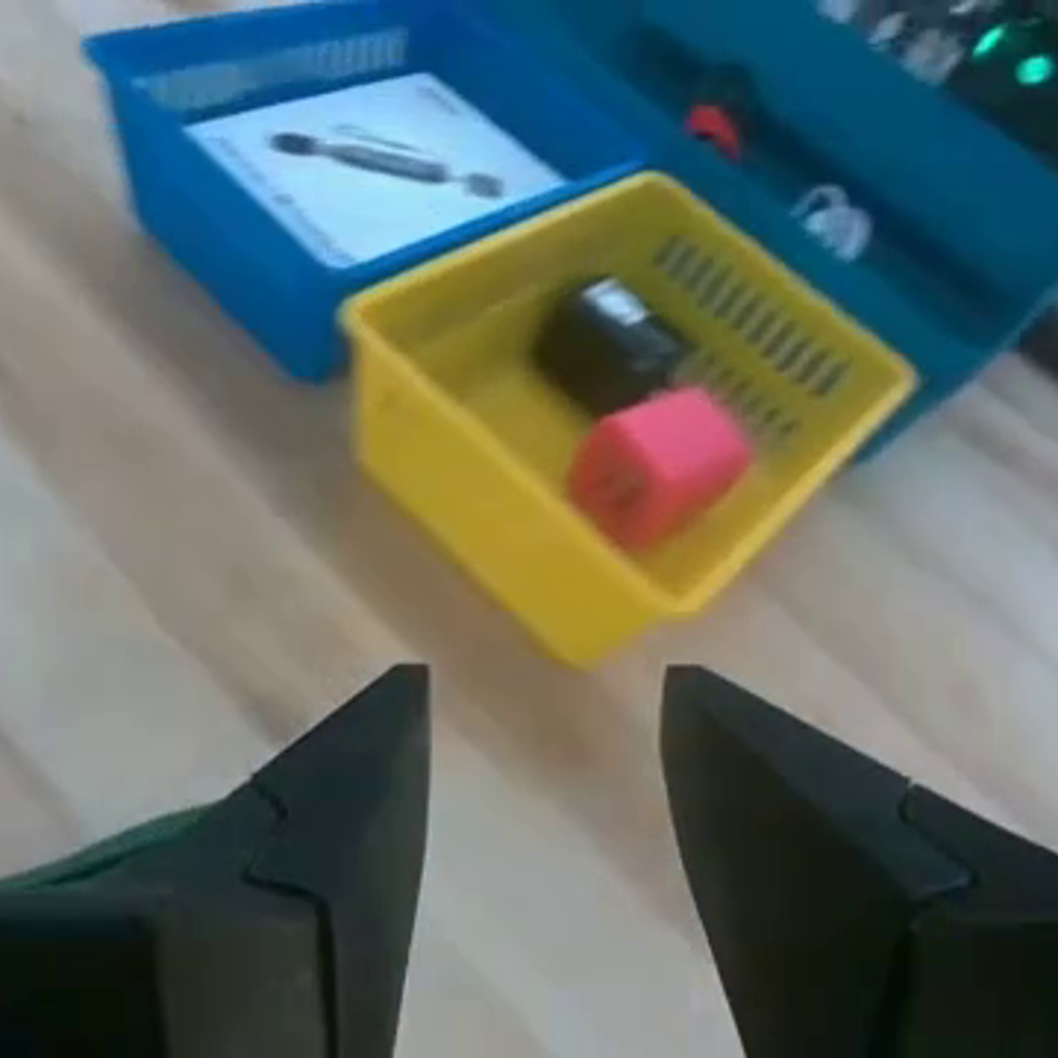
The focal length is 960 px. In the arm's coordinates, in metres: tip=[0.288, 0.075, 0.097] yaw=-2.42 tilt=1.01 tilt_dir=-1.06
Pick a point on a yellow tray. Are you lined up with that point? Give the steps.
Yellow tray: at (539, 553)
Spot straight below the gripper: (324, 937)
Error right in the picture ≈ 0.040 m
Error up in the picture ≈ 0.085 m
Picture right, in the arm's axes = (cos(yaw), sin(yaw)) = (cos(-2.42), sin(-2.42)) = (-0.751, -0.661)
Picture up, in the arm's axes = (-sin(yaw), cos(yaw)) = (0.661, -0.751)
Move = error right × picture right + error up × picture up = 0.040 × (-0.751, -0.661) + 0.085 × (0.661, -0.751) = (0.026, -0.090) m
New position = tip + move = (0.288, 0.075) + (0.026, -0.090) = (0.314, -0.015) m
Length of the move = √(0.026² + (-0.090)²) = 0.094 m
Lined up (within 0.02 m)? 0.094 ≥ 0.02, so no
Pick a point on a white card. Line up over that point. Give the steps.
White card: at (354, 142)
Spot straight below the gripper: (324, 937)
Error right in the picture ≈ -0.016 m (measured in the arm's xy plane; from this camera angle, the point appears right of the landing spot)
Error up in the picture ≈ 0.245 m
Picture right, in the arm's axes = (cos(yaw), sin(yaw)) = (cos(-2.42), sin(-2.42)) = (-0.751, -0.661)
Picture up, in the arm's axes = (-sin(yaw), cos(yaw)) = (0.661, -0.751)
Move = error right × picture right + error up × picture up = -0.016 × (-0.751, -0.661) + 0.245 × (0.661, -0.751) = (0.174, -0.173) m
New position = tip + move = (0.288, 0.075) + (0.174, -0.173) = (0.462, -0.098) m
Length of the move = √(0.174² + (-0.173)²) = 0.245 m
Lined up before moving (within 0.02 m)? 0.245 ≥ 0.02, so no
